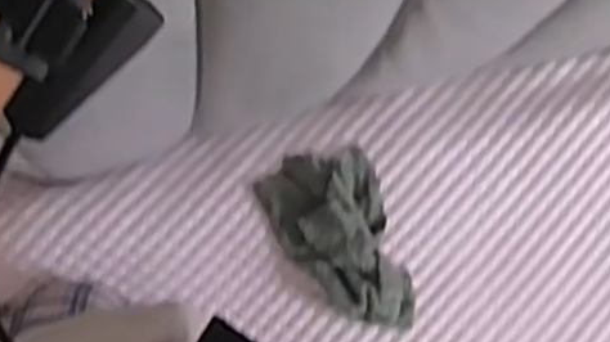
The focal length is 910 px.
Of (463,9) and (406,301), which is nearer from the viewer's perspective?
(463,9)

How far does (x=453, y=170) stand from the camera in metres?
0.95

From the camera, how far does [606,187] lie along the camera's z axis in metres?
0.96

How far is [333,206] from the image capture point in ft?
2.94

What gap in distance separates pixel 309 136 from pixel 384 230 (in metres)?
0.12

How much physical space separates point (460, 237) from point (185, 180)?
0.947 feet

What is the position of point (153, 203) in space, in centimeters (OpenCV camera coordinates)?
(-15.2, 3.3, 90.4)

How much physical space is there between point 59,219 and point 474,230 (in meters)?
0.42

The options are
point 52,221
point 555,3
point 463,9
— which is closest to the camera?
point 463,9

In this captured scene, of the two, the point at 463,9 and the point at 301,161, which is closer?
the point at 463,9

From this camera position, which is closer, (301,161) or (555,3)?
(555,3)

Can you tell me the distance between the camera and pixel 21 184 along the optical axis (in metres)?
0.91

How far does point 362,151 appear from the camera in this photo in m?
0.94

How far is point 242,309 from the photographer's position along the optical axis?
0.91 m

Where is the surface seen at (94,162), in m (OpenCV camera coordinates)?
(-0.220, -0.009, 0.943)

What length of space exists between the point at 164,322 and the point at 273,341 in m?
0.37

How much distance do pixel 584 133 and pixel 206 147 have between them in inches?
15.71

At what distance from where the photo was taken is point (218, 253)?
0.91 m

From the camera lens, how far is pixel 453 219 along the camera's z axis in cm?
94.1

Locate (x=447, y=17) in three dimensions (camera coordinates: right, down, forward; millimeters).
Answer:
(101, -109, 645)

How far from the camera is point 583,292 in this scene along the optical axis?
955 mm

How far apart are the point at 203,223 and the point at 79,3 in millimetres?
619

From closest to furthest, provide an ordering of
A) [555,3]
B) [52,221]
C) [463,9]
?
[463,9]
[555,3]
[52,221]
